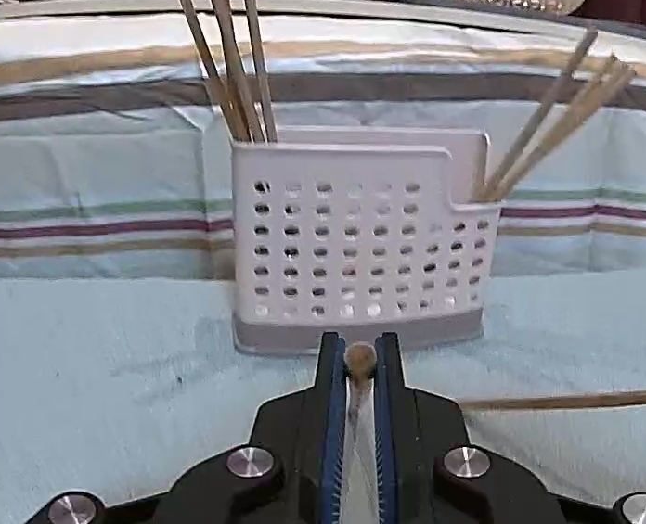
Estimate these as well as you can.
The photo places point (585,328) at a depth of 0.423 m.
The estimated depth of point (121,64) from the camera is 0.505 m.
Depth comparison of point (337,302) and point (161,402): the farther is point (337,302).
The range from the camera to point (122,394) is 0.334 m.
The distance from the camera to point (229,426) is 0.315 m.
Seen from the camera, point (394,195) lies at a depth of 0.356 m.
